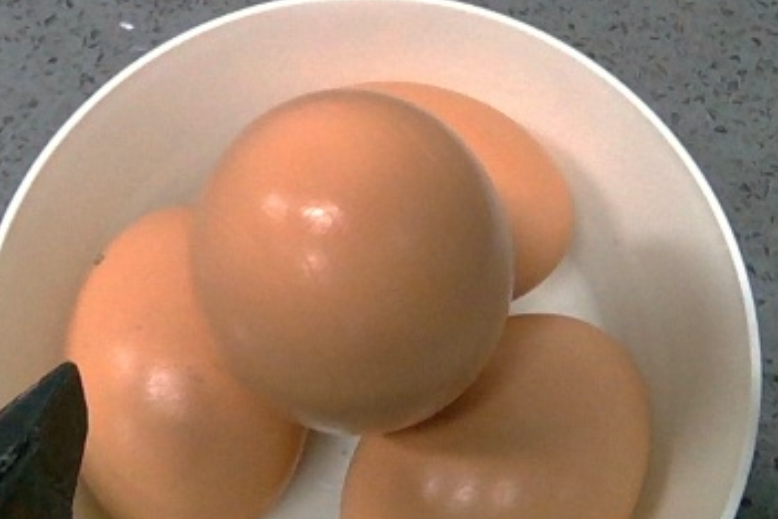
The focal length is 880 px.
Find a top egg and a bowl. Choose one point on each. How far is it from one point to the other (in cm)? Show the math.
Top egg: pixel (354, 255), depth ≈ 10.0 cm
Bowl: pixel (690, 250), depth ≈ 14.0 cm
Offset in the image plane ≈ 5.3 cm
Depth offset = 14.0 - 10.0 = 4.0 cm
Total distance = √(offset in the image plane² + depth offset²) = √(5.3² + 4.0²) = 6.6 cm
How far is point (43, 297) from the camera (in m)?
0.14
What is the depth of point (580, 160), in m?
0.15
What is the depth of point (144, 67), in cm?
15.0
